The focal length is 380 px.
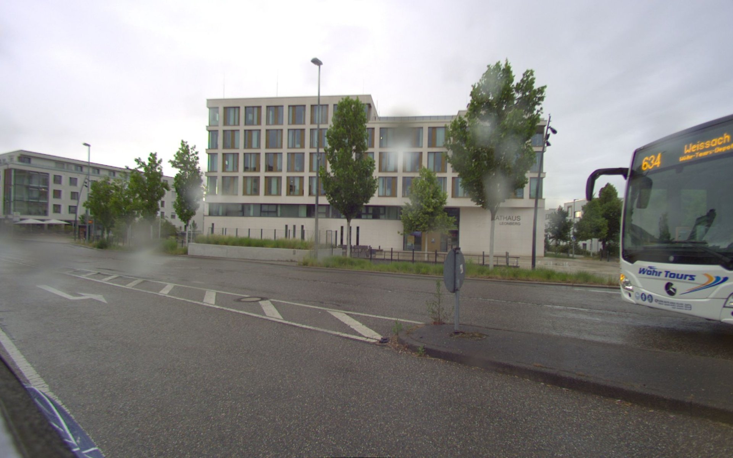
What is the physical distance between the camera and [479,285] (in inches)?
456

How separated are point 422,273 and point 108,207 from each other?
2879 cm

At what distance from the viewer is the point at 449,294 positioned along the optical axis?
9.69 metres

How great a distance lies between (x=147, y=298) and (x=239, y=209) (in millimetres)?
47914

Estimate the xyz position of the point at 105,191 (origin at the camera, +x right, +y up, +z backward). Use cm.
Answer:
(-2381, 331, -3550)

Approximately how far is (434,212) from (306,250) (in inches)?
475

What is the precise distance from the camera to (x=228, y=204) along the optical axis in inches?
2157

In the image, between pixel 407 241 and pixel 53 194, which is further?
pixel 53 194

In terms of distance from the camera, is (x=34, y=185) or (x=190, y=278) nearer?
(x=190, y=278)

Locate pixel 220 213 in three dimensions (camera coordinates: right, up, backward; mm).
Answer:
(-20421, 2073, -55623)

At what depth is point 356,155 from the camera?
18.8 meters

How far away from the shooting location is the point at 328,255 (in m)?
20.6

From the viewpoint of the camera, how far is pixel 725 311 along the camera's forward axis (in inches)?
190

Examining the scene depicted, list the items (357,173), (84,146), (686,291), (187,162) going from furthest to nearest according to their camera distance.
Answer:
(84,146) > (187,162) > (357,173) > (686,291)

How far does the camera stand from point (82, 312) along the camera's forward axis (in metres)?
7.47

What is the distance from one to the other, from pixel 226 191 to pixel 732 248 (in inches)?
2213

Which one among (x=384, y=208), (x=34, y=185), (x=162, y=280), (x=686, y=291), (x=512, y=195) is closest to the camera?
(x=686, y=291)

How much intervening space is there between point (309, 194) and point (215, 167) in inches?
574

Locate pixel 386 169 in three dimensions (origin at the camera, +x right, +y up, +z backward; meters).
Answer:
(3.52, 7.74, -51.87)

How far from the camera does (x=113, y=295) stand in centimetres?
955

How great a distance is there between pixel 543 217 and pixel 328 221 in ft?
92.2

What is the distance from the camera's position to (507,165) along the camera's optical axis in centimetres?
1395

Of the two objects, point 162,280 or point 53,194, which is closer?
point 162,280
